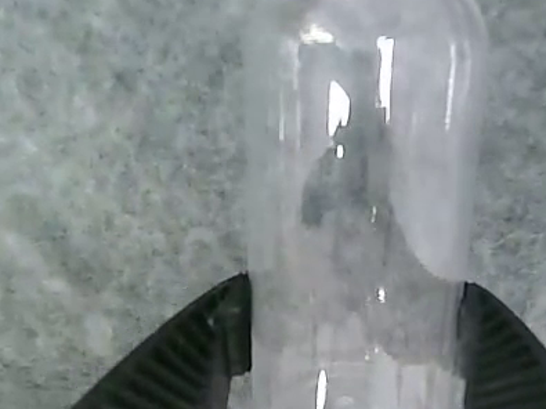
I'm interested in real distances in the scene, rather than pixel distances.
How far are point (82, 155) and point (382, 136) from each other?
6.5 cm

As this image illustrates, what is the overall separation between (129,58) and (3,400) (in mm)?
90

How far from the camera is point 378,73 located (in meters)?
0.111

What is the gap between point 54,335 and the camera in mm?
153

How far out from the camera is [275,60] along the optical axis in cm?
11.6

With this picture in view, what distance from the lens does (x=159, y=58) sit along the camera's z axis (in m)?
0.130

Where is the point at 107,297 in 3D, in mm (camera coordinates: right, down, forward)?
(-38, 22, 150)

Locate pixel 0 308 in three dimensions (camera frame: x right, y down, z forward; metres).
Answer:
(-0.062, 0.024, 0.151)

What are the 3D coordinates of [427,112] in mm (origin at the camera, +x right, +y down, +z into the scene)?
(29, -17, 116)

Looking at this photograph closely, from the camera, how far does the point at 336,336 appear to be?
127 millimetres

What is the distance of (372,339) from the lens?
12.7cm

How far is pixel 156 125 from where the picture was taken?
13.5 cm

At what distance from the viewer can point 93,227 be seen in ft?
0.472

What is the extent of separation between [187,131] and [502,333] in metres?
0.076

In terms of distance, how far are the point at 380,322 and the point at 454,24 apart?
60 mm

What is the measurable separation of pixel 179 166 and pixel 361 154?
4.3 centimetres

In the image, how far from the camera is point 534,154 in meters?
0.136

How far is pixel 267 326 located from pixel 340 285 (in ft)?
0.060
